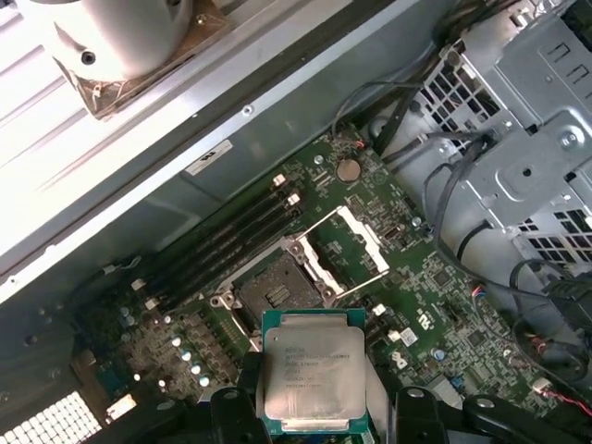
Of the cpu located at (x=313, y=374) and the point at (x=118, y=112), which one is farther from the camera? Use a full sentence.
Comparing how far the point at (x=118, y=112) and the cpu located at (x=313, y=374) are from the camera, the farther is the point at (x=118, y=112).
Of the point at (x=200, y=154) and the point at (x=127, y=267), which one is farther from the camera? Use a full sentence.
Comparing how far the point at (x=127, y=267) and the point at (x=200, y=154) are from the camera, the farther is the point at (x=127, y=267).
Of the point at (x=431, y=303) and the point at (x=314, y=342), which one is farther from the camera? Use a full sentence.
Comparing how far the point at (x=314, y=342) and the point at (x=431, y=303) are from the camera, the farther is the point at (x=431, y=303).
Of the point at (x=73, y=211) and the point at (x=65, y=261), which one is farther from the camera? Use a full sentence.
Comparing how far the point at (x=65, y=261) and the point at (x=73, y=211) are from the camera, the farther is the point at (x=65, y=261).
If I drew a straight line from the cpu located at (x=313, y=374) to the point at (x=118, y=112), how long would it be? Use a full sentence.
As the crow flies, the cpu located at (x=313, y=374) to the point at (x=118, y=112) is 32.1 cm.
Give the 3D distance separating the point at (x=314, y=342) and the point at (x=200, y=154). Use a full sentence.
In the real scene, the point at (x=314, y=342) and the point at (x=200, y=154) are separated by 10.2 cm, point to point.
